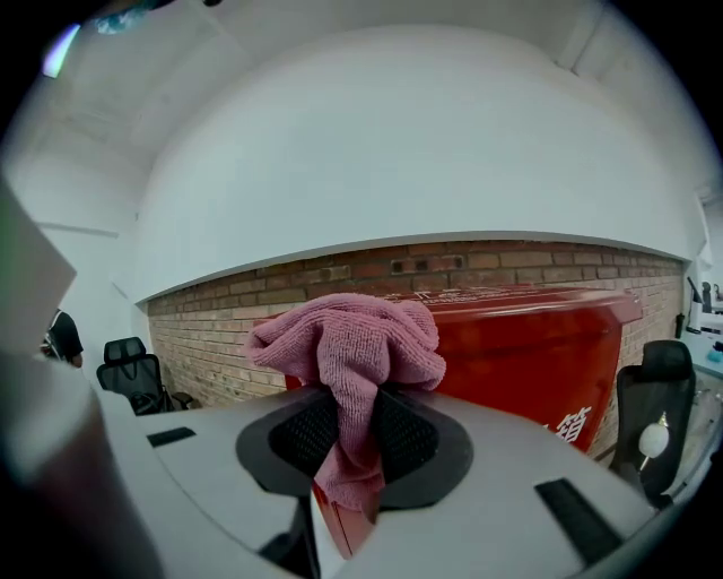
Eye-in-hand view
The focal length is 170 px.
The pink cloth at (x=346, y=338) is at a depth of 7.5cm.
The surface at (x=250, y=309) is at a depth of 66.5cm.
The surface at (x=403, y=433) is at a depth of 6.6cm.
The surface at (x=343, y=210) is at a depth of 42.3cm.
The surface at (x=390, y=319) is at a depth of 8.1cm.
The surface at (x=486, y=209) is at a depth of 34.7cm.
